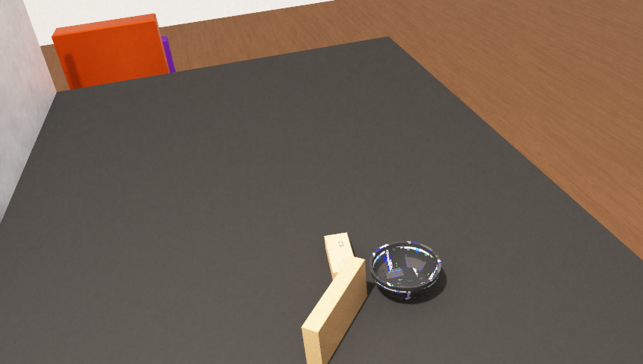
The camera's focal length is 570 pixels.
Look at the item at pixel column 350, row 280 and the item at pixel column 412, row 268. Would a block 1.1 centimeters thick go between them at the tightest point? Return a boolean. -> false
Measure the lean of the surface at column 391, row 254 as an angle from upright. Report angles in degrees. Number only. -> 21
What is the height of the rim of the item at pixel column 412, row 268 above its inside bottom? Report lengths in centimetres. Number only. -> 3.3
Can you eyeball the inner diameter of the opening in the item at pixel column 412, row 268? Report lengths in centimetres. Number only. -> 8.7
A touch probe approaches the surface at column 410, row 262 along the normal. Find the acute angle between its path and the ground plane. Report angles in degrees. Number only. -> 31
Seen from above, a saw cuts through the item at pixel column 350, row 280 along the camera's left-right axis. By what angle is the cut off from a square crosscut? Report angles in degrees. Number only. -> 30
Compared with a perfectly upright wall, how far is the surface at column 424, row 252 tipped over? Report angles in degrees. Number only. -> 14
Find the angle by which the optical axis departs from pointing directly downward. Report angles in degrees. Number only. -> 58
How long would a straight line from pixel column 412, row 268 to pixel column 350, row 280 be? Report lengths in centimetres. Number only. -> 13.0
